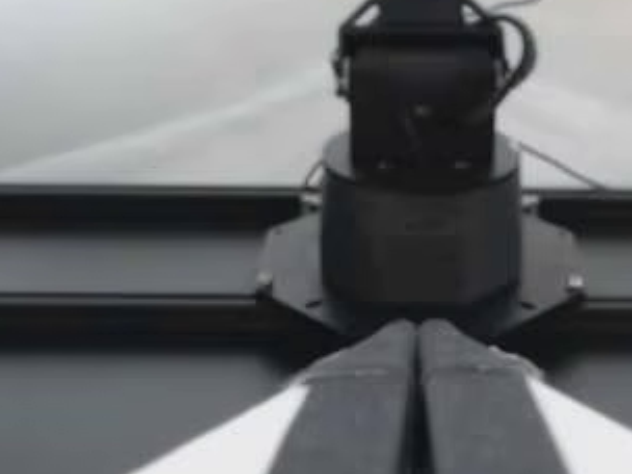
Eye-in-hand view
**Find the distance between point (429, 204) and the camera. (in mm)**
716 mm

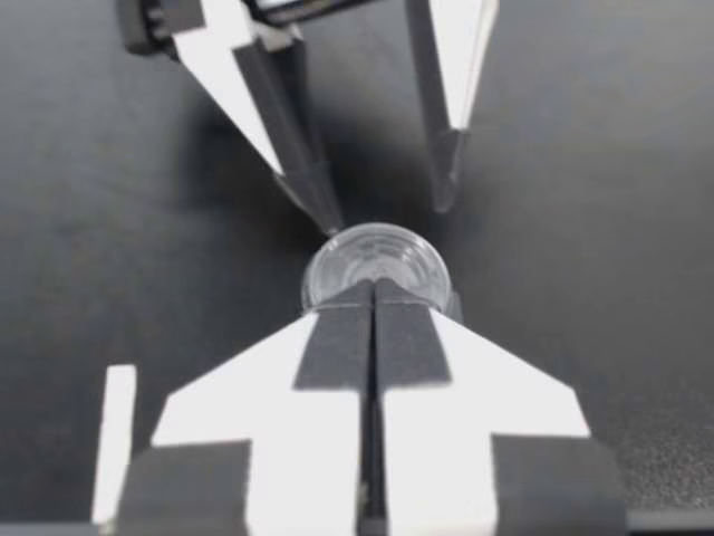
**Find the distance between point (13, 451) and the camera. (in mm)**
213 mm

